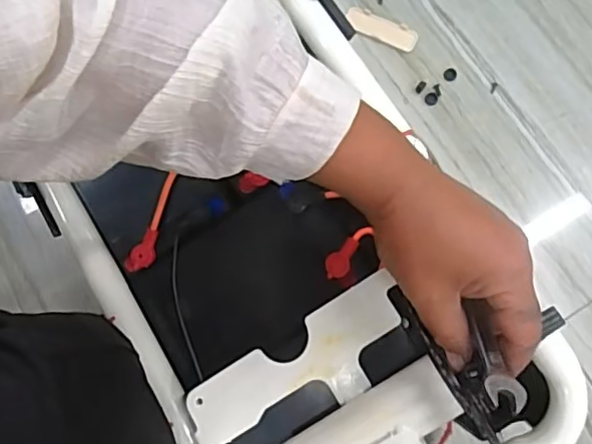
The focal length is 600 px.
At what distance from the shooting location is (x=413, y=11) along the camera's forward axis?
2.514 ft

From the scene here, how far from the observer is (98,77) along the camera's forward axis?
0.878 feet

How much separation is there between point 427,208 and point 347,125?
5.9 cm

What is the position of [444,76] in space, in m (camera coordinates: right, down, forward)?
(0.185, -0.182, 0.739)

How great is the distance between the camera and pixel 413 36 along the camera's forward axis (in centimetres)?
75.3

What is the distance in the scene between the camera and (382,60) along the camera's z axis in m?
0.734

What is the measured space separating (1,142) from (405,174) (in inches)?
7.63

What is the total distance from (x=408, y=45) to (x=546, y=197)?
25.1cm

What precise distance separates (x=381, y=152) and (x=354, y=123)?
2.0cm

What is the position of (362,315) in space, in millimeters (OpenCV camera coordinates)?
(44, 61, 401)

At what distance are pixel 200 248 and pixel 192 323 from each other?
54mm

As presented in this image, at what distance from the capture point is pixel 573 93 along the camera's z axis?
74.0 cm

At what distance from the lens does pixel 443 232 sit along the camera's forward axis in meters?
0.306

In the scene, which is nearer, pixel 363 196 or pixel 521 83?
pixel 363 196

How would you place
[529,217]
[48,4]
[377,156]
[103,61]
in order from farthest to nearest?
[529,217] → [377,156] → [103,61] → [48,4]

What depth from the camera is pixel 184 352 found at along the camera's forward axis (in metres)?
0.436

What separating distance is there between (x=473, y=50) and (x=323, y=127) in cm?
52.9

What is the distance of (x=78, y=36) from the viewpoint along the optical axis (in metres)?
0.242

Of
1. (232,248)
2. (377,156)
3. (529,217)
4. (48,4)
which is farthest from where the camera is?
(529,217)

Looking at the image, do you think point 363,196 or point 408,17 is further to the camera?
point 408,17

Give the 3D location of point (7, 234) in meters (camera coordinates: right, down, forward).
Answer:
(-0.352, 0.014, 0.729)

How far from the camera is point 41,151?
0.303m

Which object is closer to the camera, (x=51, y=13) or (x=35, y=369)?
(x=51, y=13)
